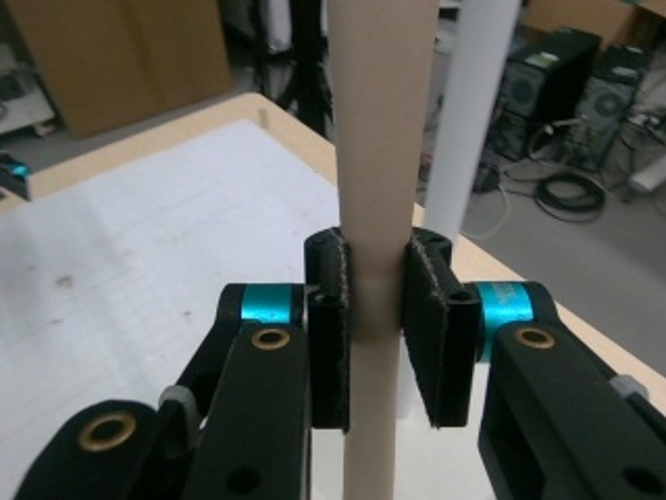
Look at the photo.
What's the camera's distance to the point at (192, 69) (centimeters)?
196cm
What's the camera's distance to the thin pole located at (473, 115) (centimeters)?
18cm
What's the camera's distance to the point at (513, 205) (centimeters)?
154cm
